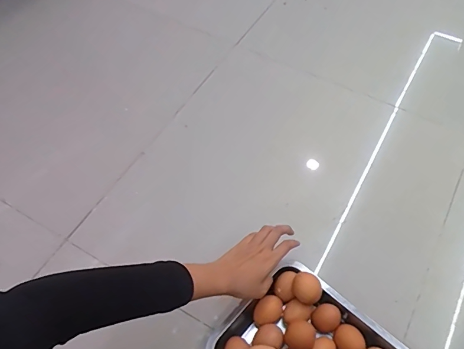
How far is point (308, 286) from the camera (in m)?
0.604
